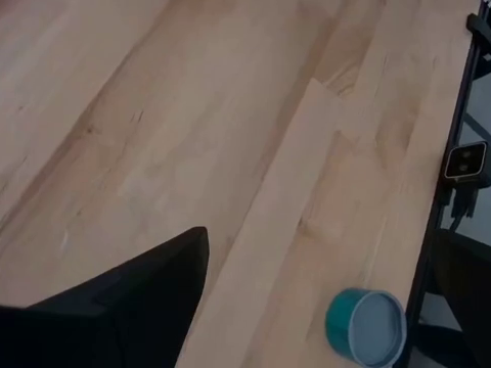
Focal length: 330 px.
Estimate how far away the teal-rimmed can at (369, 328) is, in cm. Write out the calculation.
Real span ≈ 7.1 cm
Opposite edges: (325, 328), (405, 328)
Span in the image = 405 − 325 = 80 px
Distance from the camera = focal length × real span ÷ span in the image = 330 × 7.1 ÷ 80 = 29.3 cm
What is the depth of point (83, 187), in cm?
22.0
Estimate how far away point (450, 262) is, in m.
0.10
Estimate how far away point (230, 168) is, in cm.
27.3
